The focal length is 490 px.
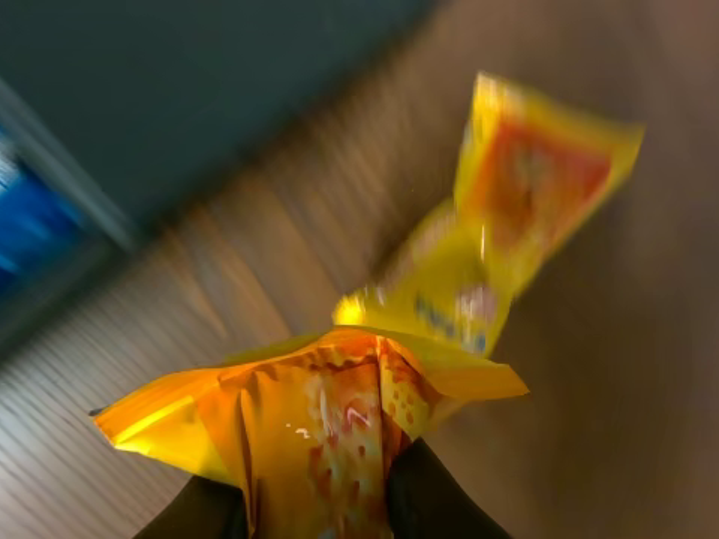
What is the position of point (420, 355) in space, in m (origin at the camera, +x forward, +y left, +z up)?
(0.079, -0.009, -0.014)

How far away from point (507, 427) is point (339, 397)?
0.178m

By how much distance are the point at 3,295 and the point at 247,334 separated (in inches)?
3.38

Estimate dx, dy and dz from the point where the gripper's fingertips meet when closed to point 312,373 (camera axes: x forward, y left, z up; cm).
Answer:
(-2.1, -0.2, 1.9)

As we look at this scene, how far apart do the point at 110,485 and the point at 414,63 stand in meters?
0.208

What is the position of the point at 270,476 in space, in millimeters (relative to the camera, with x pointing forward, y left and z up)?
(68, 13, -29)

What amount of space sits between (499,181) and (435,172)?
0.102 ft

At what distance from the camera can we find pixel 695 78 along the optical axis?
0.239 m

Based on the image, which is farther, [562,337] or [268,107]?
[562,337]

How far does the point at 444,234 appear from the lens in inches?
7.34

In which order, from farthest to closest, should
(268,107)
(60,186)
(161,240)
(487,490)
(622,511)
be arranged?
(622,511) → (487,490) → (161,240) → (268,107) → (60,186)

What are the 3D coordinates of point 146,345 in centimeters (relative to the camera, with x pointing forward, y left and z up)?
(18.1, 8.2, -2.9)

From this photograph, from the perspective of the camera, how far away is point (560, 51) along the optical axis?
219mm

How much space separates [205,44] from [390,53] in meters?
0.094

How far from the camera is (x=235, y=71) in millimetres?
128

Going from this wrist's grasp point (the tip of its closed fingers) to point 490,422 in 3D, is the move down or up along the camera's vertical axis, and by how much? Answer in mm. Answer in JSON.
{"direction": "down", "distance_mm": 35}

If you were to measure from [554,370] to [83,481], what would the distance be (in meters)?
0.206

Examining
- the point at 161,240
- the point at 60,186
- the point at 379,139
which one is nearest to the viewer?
the point at 60,186

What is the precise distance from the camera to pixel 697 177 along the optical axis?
244 millimetres

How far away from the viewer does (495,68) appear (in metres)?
0.211

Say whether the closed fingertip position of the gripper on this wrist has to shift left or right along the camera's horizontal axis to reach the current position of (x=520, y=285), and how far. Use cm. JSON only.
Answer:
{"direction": "right", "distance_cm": 7.3}

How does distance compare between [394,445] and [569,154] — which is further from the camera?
[569,154]

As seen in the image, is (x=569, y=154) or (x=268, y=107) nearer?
(x=268, y=107)

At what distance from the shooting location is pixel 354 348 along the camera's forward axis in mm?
78

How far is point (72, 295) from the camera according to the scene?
0.169 metres

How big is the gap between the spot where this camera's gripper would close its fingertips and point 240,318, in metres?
0.104

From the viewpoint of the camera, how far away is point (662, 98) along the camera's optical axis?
235 mm
